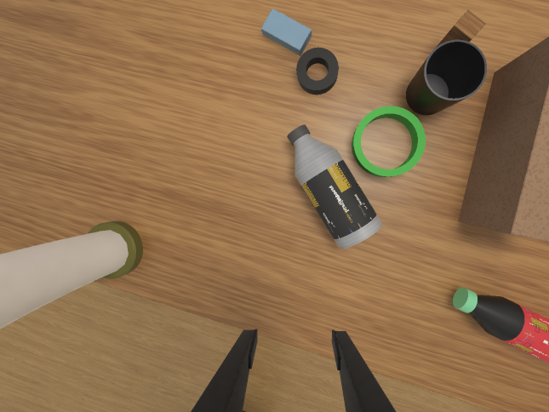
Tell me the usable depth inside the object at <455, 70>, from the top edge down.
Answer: Around 78 mm.
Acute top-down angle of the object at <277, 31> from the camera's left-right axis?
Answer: Around 30 deg.
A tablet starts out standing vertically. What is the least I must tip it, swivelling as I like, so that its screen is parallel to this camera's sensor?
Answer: Around 80 deg.
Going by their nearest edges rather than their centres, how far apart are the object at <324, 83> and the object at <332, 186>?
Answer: Around 54 mm.
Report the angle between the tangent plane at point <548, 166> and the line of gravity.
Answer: Around 90 deg.
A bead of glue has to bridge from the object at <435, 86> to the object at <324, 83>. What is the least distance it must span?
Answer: Around 99 mm.
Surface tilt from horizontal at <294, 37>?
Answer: Around 0 deg.
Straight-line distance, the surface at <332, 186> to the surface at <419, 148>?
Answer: Around 137 mm.
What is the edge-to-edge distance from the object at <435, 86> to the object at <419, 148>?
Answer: Around 12 mm.
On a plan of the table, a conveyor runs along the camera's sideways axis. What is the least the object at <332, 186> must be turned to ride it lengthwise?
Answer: Around 58 deg.
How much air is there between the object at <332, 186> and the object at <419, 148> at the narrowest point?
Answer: Around 20 mm.
